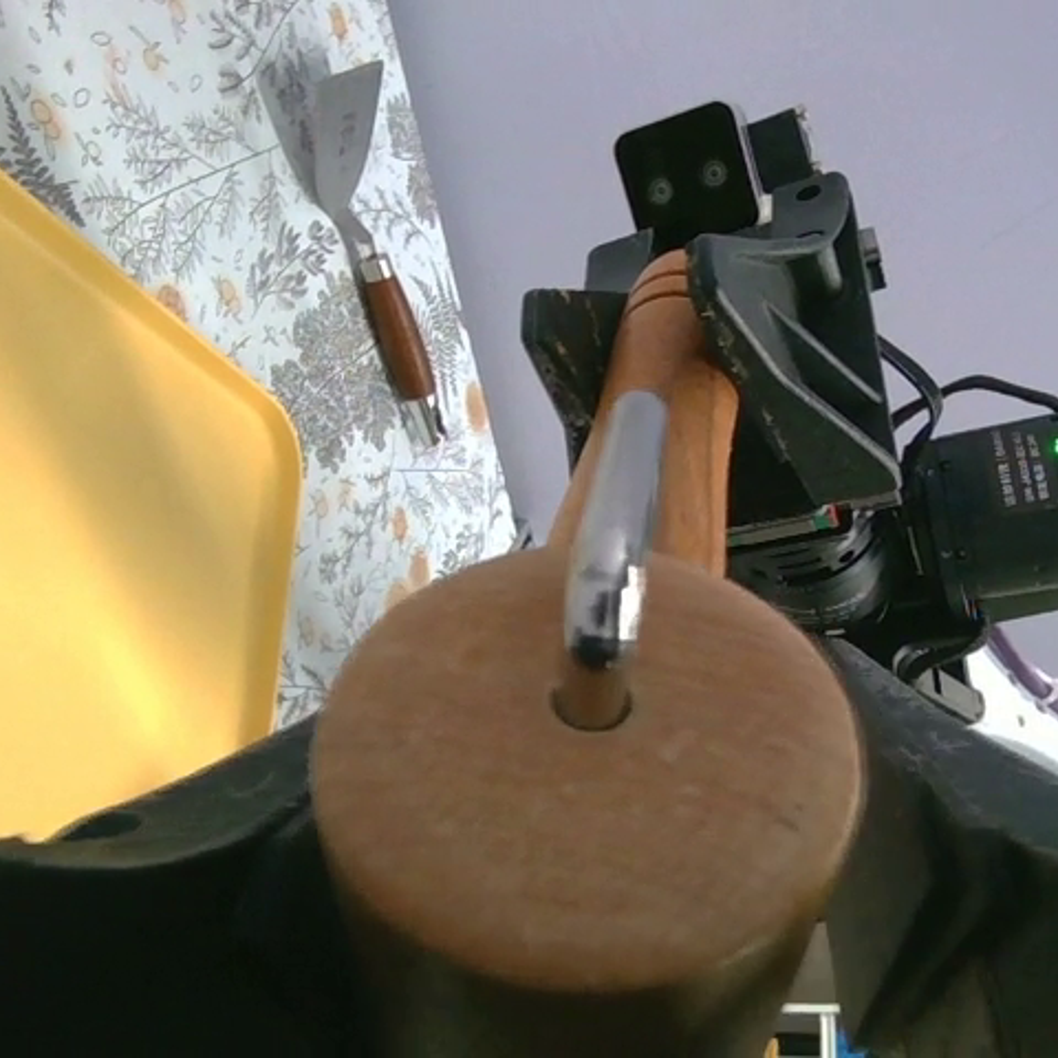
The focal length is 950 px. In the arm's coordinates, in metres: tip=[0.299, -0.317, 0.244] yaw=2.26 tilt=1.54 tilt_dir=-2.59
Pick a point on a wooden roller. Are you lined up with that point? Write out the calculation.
Wooden roller: pixel (591, 799)
Going straight down, the gripper lands: left of the picture
Offset right in the picture: about -0.068 m (as if seen from straight overhead; perspective puts the point's pixel right of the landing spot)
Offset up in the picture: about -0.043 m
Picture right, in the arm's axes = (cos(yaw), sin(yaw)) = (cos(2.26), sin(2.26)) = (-0.636, 0.772)
Picture up, in the arm's axes = (-sin(yaw), cos(yaw)) = (-0.772, -0.636)
Move = offset right * picture right + offset up * picture up = -0.068 * (-0.636, 0.772) + (-0.043) * (-0.772, -0.636) = (0.076, -0.025) m
Goal = tip + move = (0.299, -0.317) + (0.076, -0.025) = (0.375, -0.342) m
Length of the move = sqrt(0.076^2 + (-0.025)^2) = 0.080 m
Lined up (within 0.02 m)? 0.080 >= 0.02, so no
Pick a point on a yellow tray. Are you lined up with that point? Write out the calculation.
Yellow tray: pixel (7, 549)
Going straight down, the gripper lands: left of the picture
Offset right in the picture: about 0.078 m
Offset up in the picture: about 0.094 m
Picture right, in the arm's axes = (cos(yaw), sin(yaw)) = (cos(2.26), sin(2.26)) = (-0.636, 0.772)
Picture up, in the arm's axes = (-sin(yaw), cos(yaw)) = (-0.772, -0.636)
Move = offset right * picture right + offset up * picture up = 0.078 * (-0.636, 0.772) + 0.094 * (-0.772, -0.636) = (-0.122, 0.000) m
Goal = tip + move = (0.299, -0.317) + (-0.122, 0.000) = (0.177, -0.317) m
Length of the move = sqrt((-0.122)^2 + 0.000^2) = 0.122 m
Lined up (within 0.02 m)? 0.122 >= 0.02, so no
